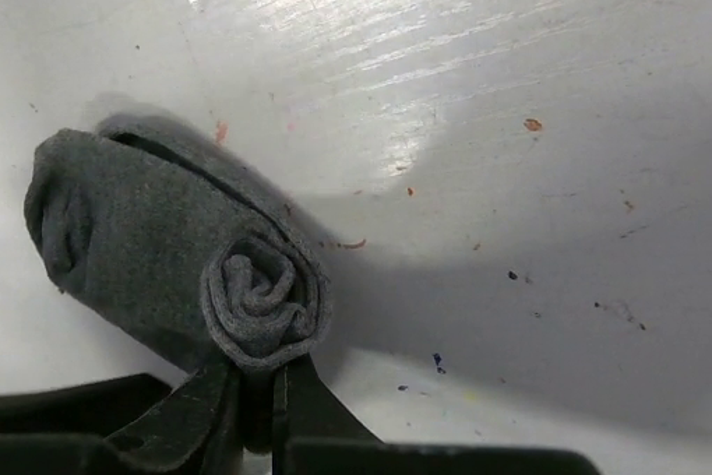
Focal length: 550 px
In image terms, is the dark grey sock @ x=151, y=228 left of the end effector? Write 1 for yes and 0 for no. 1
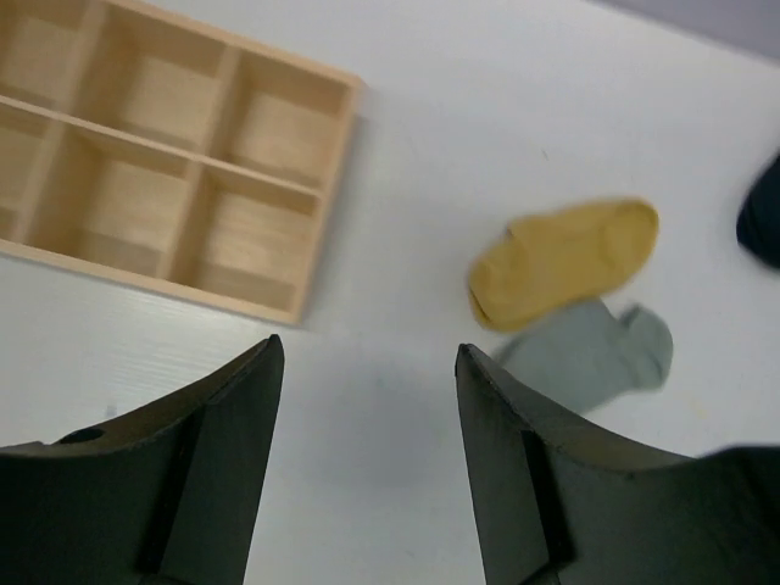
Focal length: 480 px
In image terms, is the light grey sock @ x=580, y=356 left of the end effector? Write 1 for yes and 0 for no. 0
